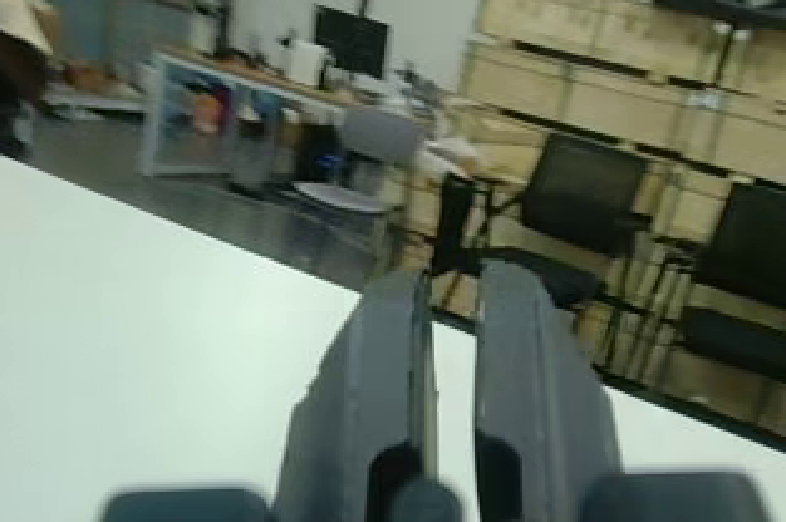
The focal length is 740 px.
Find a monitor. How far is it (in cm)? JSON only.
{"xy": [355, 38], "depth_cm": 412.5}
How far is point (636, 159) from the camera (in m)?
2.648
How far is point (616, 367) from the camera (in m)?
2.676
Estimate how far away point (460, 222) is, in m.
2.602
